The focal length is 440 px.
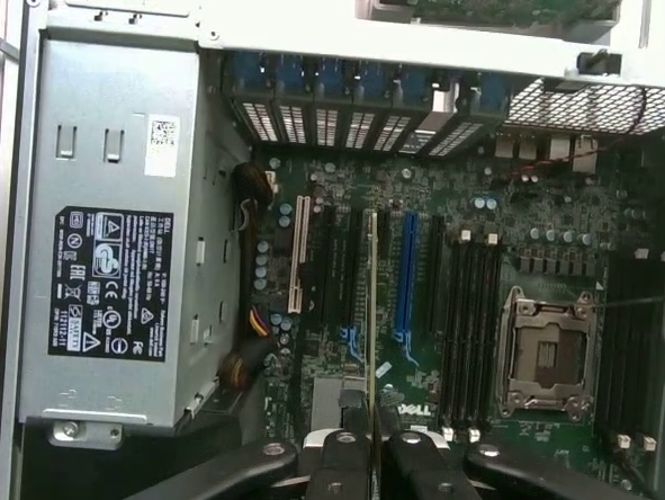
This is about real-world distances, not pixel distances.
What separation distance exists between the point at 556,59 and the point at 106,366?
0.23 m

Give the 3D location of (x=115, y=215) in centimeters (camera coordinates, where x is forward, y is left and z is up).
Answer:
(19.0, 9.3, 1.5)

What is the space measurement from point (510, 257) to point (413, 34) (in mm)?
209

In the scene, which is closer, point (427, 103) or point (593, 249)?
point (427, 103)

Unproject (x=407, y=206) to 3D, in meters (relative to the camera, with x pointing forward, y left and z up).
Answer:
(0.339, -0.058, 0.033)

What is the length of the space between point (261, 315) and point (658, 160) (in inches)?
12.35

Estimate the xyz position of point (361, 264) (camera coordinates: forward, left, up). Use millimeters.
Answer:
(338, -22, -11)

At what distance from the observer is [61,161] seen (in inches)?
7.44

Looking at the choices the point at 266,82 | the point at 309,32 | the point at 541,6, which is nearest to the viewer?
the point at 309,32

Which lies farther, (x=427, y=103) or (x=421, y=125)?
(x=421, y=125)

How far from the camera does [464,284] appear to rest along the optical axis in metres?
0.34

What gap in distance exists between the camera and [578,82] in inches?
7.66

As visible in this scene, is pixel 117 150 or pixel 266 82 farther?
pixel 266 82

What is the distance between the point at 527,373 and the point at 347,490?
0.30 metres

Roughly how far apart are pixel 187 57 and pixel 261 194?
0.319ft

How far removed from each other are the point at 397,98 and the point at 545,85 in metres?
0.07

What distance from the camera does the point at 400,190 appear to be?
0.34 m

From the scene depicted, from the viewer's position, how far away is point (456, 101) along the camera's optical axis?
0.23 meters

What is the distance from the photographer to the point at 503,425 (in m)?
0.34

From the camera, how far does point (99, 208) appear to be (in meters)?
0.19

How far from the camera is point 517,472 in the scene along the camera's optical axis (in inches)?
3.47

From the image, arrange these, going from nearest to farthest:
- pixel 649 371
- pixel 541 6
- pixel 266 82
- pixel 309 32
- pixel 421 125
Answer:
1. pixel 309 32
2. pixel 266 82
3. pixel 421 125
4. pixel 541 6
5. pixel 649 371

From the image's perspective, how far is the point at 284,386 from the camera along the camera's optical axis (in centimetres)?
33.7
